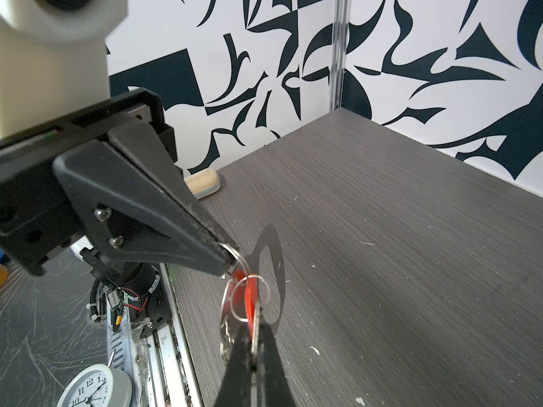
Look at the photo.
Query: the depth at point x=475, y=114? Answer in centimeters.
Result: 55.5 cm
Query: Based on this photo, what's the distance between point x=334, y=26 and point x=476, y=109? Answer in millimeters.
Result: 451 mm
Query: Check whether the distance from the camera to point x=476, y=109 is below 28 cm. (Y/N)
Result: N
